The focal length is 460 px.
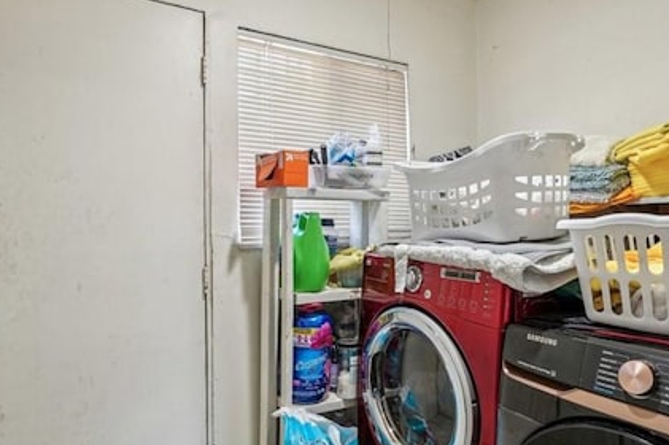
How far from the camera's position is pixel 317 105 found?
2151 mm

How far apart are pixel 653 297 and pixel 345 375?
1.15 meters

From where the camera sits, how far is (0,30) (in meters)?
1.53

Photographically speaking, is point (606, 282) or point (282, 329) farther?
point (282, 329)

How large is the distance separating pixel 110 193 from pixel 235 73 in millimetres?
696

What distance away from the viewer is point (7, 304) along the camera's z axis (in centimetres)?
153

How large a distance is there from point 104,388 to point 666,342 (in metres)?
1.71

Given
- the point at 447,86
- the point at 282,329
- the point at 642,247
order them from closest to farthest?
the point at 642,247 → the point at 282,329 → the point at 447,86

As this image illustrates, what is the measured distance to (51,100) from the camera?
63.0 inches

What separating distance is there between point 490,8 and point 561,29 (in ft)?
1.64

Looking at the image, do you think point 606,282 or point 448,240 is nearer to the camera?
point 606,282

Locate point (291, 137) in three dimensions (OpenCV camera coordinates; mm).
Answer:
(-193, -382, 2084)

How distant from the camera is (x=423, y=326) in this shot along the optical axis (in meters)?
1.44

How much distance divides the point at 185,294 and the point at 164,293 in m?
0.08

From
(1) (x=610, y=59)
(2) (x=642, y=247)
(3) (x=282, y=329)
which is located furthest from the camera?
(1) (x=610, y=59)

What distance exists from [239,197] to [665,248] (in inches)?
57.8

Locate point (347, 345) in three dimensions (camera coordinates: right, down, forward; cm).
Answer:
(5, 50, 184)

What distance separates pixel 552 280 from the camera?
3.80ft

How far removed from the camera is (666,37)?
6.02 ft

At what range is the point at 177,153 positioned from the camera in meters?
1.80

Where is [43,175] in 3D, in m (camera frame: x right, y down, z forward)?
(-1.00, -0.16, 1.59)

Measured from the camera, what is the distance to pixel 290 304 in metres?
1.68

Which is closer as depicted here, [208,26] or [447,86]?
[208,26]
